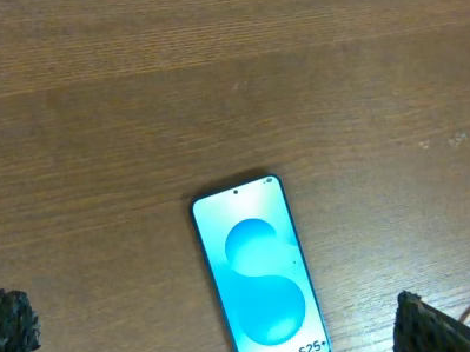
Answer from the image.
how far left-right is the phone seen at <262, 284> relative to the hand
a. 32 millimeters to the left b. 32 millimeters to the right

b. 32 millimeters to the right

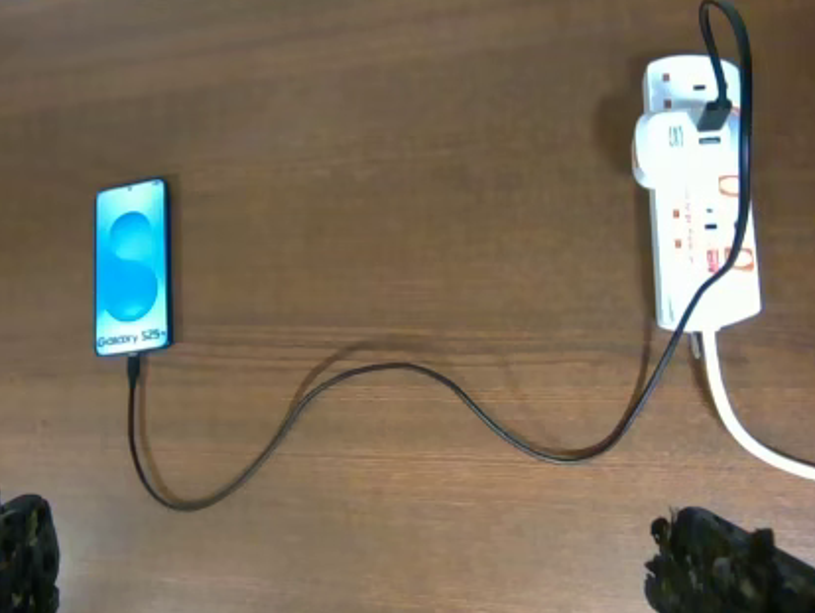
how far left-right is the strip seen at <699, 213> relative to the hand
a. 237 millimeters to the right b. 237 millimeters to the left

a. 237 millimeters to the right

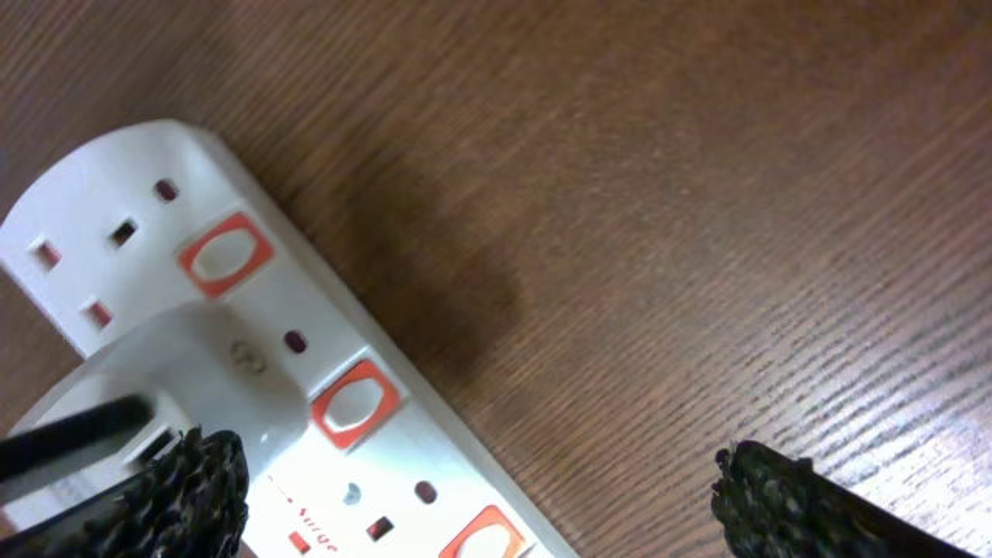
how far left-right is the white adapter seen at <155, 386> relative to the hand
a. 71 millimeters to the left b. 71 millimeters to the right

a. 71 millimeters to the left

